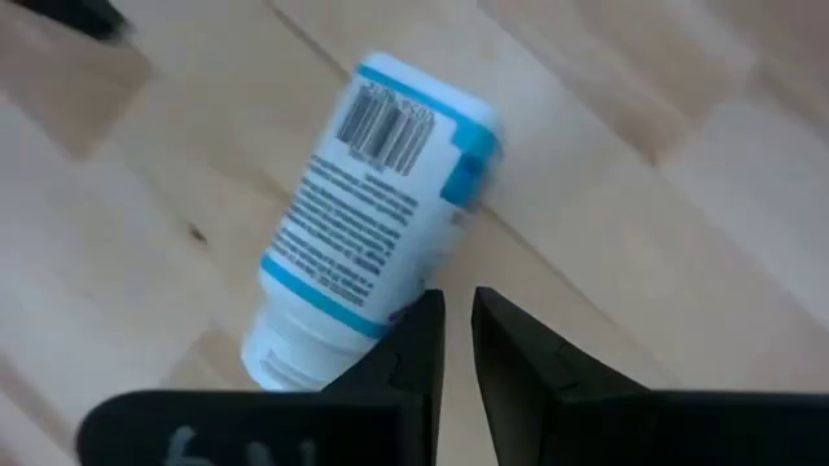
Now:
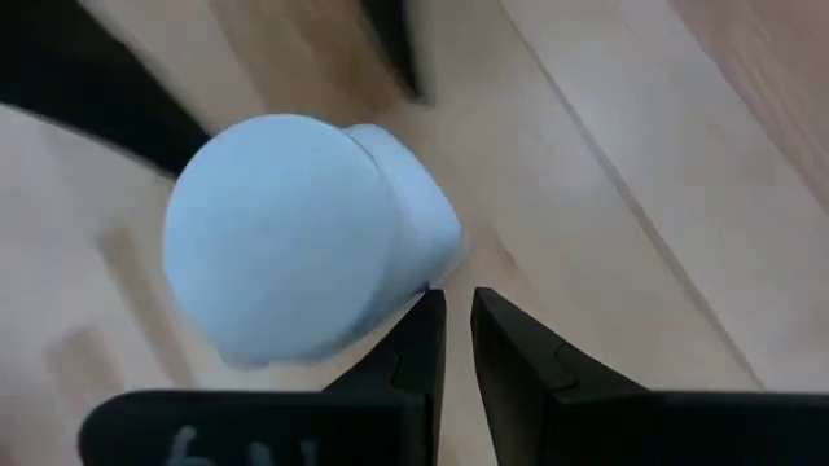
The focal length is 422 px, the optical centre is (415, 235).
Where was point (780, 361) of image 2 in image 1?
[536, 228]
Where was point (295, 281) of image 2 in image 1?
out of view
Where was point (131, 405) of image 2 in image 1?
on the gripper
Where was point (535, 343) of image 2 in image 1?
on the gripper
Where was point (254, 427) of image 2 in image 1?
on the gripper
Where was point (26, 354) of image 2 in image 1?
out of view
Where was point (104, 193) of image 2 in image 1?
out of view
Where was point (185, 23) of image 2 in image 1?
out of view
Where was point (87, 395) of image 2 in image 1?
out of view
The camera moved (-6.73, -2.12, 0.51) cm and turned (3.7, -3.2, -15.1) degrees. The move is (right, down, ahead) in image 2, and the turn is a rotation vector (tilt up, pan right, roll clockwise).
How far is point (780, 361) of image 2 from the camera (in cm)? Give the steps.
Match in image 1: (536, 228)
Lens distortion: small
Corrected for the turn = (536, 228) rotated by (-3.7, 3.2, 15.1) degrees = (556, 291)
Parallax in x = 556 - 780 = -224 px
Pixels from centre = 556 - 415 = 141 px
Depth = (focal length · move right - pixels from centre · move ahead) / parallax = (422 · (-6.73) - 141 · 0.51) / (-224) = (-2840.06 - 71.91) / (-224) = -2911.97 / (-224) = 13.0 cm
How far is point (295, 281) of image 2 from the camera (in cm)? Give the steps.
Match in image 1: out of view, so can't triangulate
Estimated depth ≈ 6.6 cm
